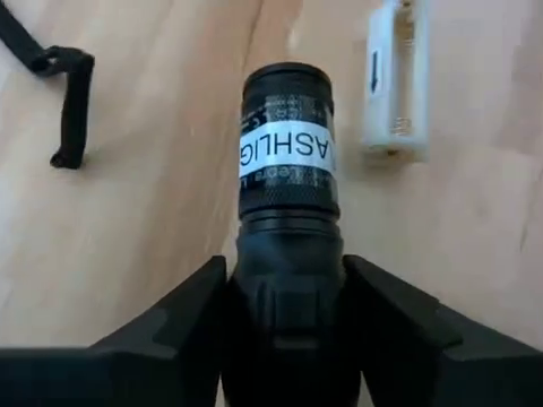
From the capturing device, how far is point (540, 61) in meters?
0.146

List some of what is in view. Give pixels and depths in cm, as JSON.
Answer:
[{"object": "black flashlight", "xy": [286, 170], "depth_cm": 8.7}, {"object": "black strap", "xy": [77, 100], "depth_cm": 11.8}, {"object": "white battery holder", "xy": [393, 79], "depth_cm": 12.8}]

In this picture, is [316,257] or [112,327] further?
[112,327]

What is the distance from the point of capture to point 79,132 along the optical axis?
12.1 cm

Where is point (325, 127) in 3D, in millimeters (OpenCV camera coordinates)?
(14, -20, 95)

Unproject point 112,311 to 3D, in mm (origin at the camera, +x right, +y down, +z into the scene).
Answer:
(-50, 34, 111)

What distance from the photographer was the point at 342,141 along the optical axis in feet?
0.433

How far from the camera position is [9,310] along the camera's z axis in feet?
0.357

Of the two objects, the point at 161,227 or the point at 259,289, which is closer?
the point at 259,289

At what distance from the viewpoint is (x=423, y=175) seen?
0.429ft

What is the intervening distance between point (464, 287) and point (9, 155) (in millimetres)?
160

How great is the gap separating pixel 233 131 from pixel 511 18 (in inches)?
4.76

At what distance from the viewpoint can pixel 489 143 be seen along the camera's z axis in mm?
136

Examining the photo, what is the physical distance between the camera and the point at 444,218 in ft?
0.418

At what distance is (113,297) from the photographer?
0.112 m

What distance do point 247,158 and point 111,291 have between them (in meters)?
0.063

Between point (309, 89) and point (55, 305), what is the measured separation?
0.327 feet

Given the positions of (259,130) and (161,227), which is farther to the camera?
(161,227)
